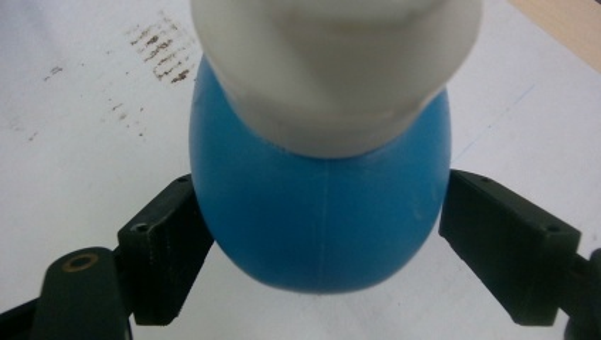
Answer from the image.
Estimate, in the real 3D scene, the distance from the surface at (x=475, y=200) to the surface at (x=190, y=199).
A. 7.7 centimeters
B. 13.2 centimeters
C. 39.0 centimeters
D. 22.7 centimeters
A
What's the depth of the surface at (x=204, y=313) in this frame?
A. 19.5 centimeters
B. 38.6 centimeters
A
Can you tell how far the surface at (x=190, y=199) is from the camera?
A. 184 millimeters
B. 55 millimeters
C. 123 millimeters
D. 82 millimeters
D
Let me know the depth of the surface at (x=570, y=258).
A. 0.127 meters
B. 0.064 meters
B
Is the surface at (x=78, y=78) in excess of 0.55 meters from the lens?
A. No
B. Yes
A
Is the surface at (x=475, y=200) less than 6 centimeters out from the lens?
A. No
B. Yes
A
